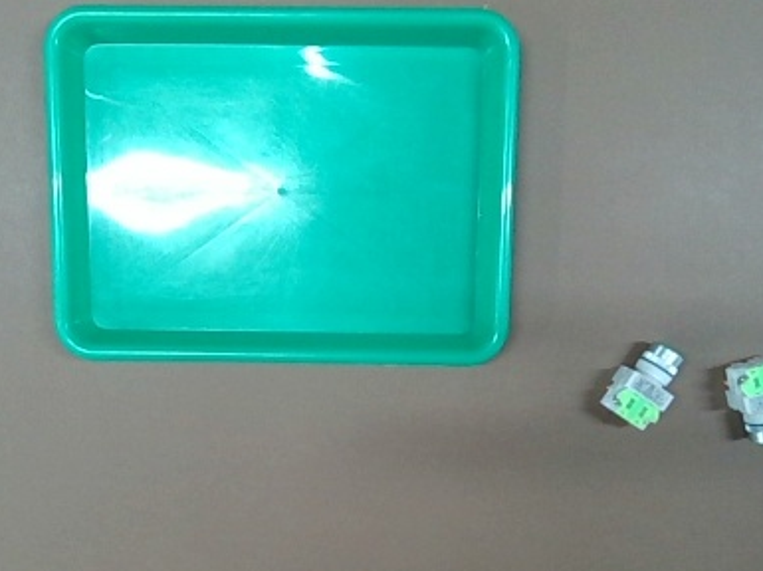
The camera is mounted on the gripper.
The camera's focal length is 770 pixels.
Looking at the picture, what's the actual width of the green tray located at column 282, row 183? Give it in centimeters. 33.4 centimeters wide.
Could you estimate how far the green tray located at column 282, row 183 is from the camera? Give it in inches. The green tray located at column 282, row 183 sits about 22.8 inches away.
